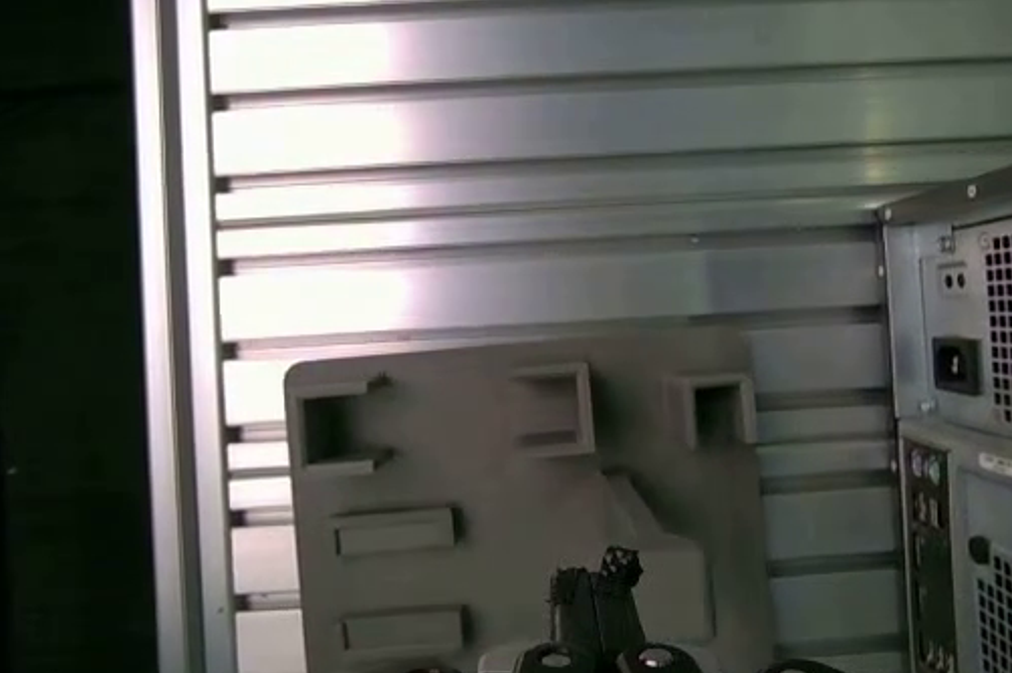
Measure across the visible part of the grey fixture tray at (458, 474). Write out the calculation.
Real span ≈ 21.5 cm
Opposite edges: (297, 532), (758, 500)
Span in the image = √((758 - 297)² + (532 - 500)²) = 462 px
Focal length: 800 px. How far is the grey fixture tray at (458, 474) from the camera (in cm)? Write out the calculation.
Depth = focal length · real span / span in the image = 800 · 21.5 / 462 = 37.2 cm
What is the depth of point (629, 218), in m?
0.382
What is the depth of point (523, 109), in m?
0.383
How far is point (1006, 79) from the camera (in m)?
0.388
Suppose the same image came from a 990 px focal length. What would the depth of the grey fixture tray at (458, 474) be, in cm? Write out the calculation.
Depth = focal length · real span / span in the image = 990 · 21.5 / 462 = 46.1 cm
